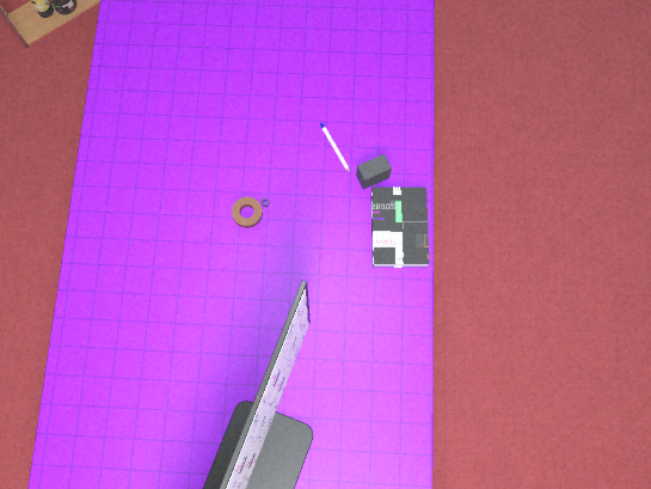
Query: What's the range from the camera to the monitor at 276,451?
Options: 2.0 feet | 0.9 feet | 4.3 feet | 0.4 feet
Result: 4.3 feet
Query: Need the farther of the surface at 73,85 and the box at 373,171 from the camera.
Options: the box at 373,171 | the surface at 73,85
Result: the surface at 73,85
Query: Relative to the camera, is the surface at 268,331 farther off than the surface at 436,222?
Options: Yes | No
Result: No
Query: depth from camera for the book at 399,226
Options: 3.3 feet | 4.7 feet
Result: 4.7 feet
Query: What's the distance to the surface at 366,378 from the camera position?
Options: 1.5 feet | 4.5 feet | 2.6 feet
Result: 4.5 feet
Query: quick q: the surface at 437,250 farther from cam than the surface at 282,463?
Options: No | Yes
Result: Yes
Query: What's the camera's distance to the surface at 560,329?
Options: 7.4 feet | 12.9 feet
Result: 7.4 feet
